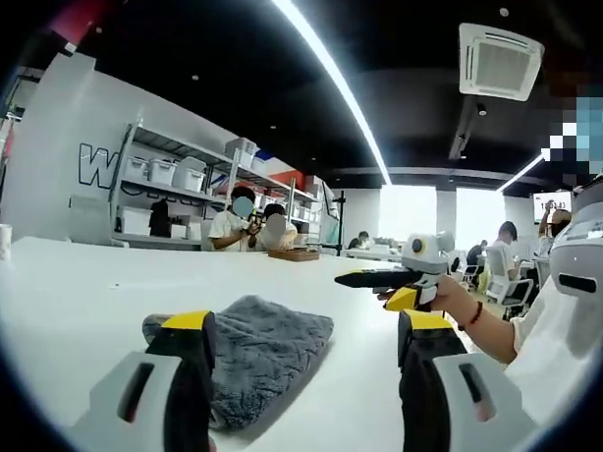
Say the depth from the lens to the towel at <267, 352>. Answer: 20.2 centimeters.
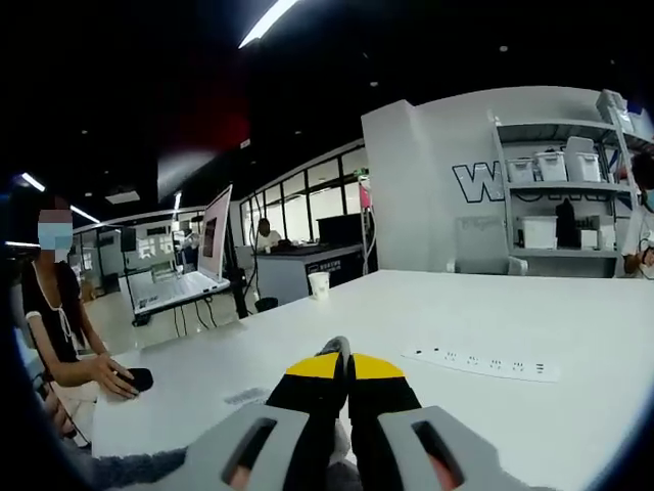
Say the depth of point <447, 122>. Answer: 198.5 centimeters.
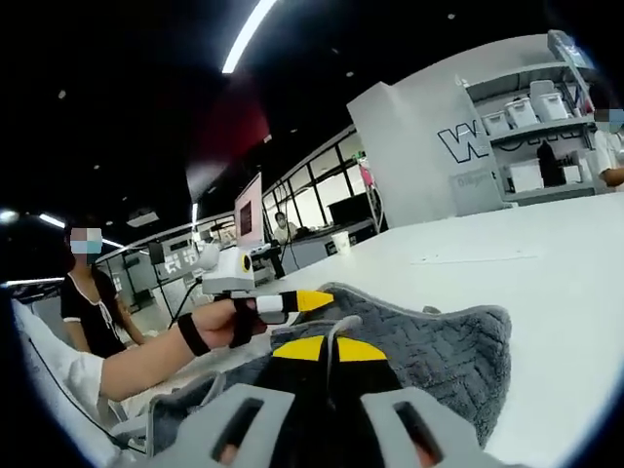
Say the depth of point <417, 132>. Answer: 212.7 centimeters.
